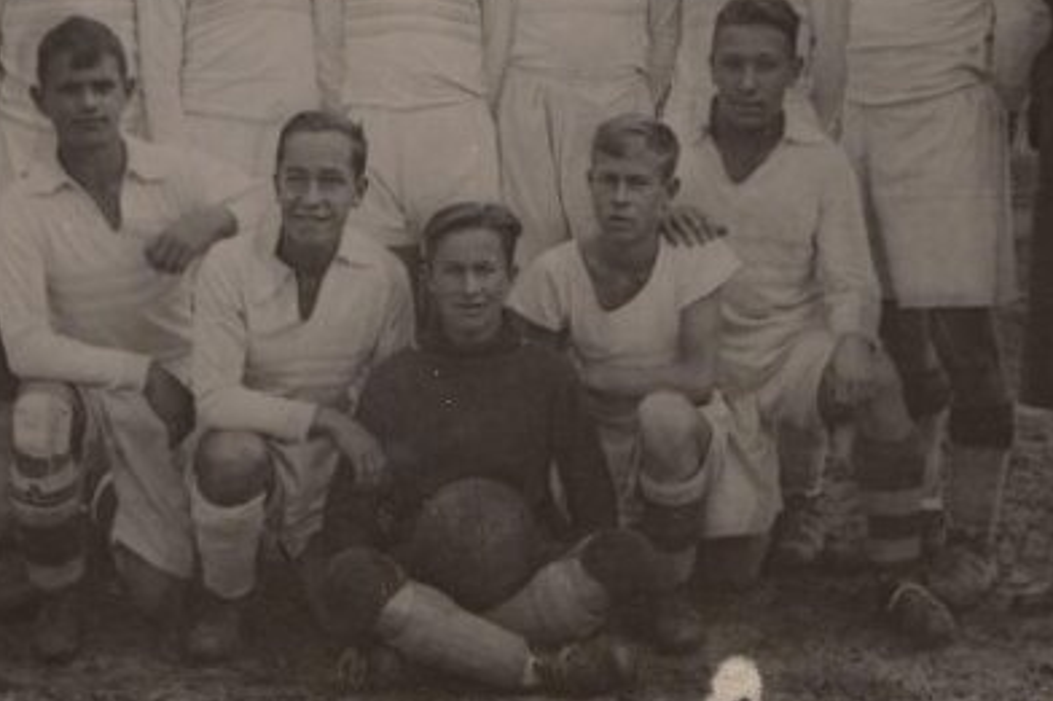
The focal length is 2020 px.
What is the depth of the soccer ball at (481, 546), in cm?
350.8
